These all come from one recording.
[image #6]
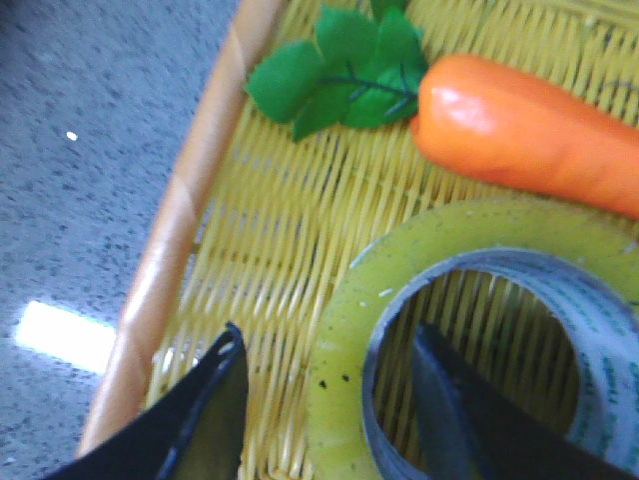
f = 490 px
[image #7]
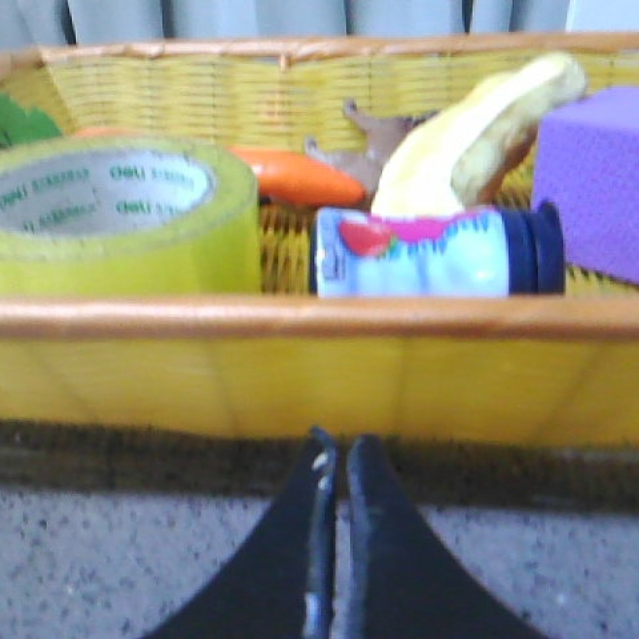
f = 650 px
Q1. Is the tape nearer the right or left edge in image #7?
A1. left

